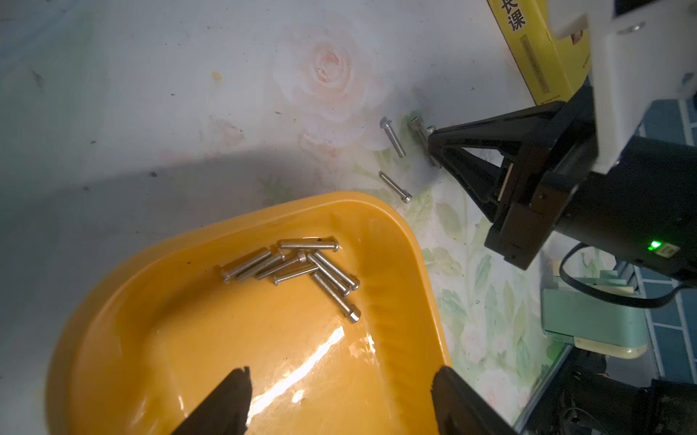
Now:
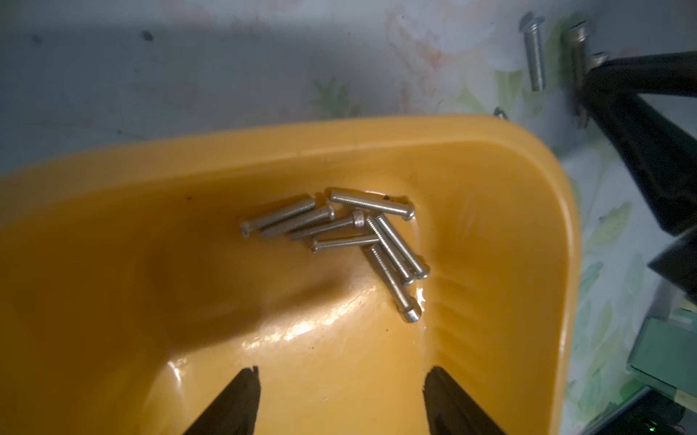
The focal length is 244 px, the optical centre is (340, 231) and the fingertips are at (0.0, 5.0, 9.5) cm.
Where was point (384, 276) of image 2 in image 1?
[328, 292]
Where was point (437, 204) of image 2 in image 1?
[351, 235]
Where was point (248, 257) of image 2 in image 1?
[230, 296]
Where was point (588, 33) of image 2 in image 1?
[421, 122]
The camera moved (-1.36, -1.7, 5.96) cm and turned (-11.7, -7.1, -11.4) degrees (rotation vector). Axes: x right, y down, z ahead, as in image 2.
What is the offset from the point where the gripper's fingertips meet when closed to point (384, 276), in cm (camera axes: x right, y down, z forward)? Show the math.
In image 1: (328, 292)
Lens distortion: small, but non-square pixels can throw off triangulation
Estimated depth: about 13.0 cm
Right of the camera: about 2.3 cm
Down from the camera: about 2.2 cm
From the fingertips = (right, down, depth) - fingertips = (2.3, 2.2, 13.0) - (0.0, 5.0, 9.5) = (2.3, -2.8, 3.5) cm
Is that point where the fingertips would close? no
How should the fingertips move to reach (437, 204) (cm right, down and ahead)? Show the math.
In image 1: (351, 235)
Lens distortion: small
With the camera's turn undone = (351, 235) rotated by (11.7, 7.1, 11.4) degrees = (386, 190)
Shift in x = 386 - 437 = -51 px
Pixels from centre = 386 - 340 = 46 px
Depth = (focal length * move right - pixels from centre * move ahead) / shift = (244 * (-1.36) - 46 * 5.96) / (-51) = (-331.84 - 274.16) / (-51) = -606 / (-51) = 11.9 cm
Right of the camera = (x - centre x) * depth / focal length = (437 - 340) * 11.9 / 244 = 4.7 cm
Down from the camera = (y - centre y) * depth / focal length = (204 - 231) * 11.9 / 244 = -1.3 cm
From the fingertips = (right, down, depth) - fingertips = (4.7, -1.3, 11.9) - (0.0, 5.0, 9.5) = (4.7, -6.3, 2.4) cm
Is that point where the fingertips would close? no
